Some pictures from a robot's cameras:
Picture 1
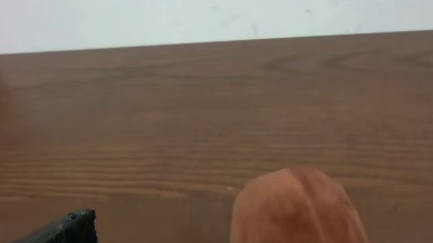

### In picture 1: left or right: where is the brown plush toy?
right

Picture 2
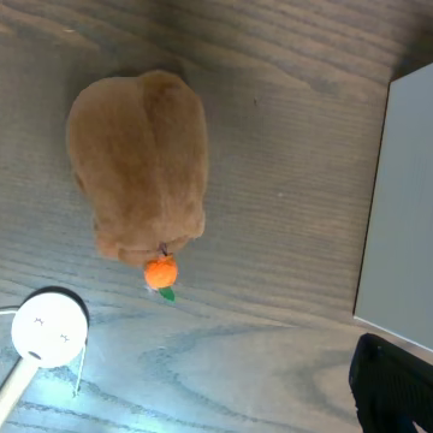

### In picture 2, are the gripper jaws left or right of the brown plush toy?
right

